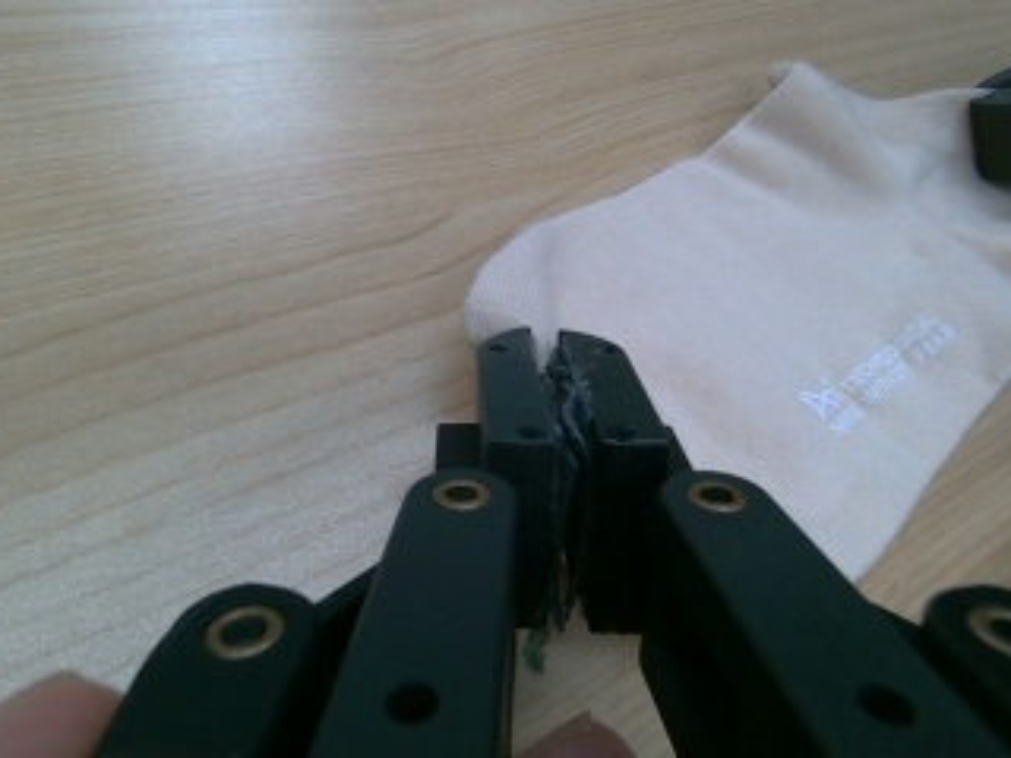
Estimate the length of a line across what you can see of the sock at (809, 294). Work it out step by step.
Actual size ≈ 8.3 cm
Opposite edges: (674, 165), (959, 438)
Apparent size = sqrt((959 - 674)^2 + (438 - 165)^2) = 395 px
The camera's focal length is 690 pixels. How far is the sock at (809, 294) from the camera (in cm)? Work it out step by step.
Distance from the camera = focal length * actual size / apparent size = 690 * 8.3 / 395 = 14.5 cm
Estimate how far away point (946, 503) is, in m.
0.127
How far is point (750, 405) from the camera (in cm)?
11.7
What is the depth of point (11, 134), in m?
0.130
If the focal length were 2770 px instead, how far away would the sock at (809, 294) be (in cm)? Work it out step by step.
Distance from the camera = focal length * actual size / apparent size = 2770 * 8.3 / 395 = 58.2 cm
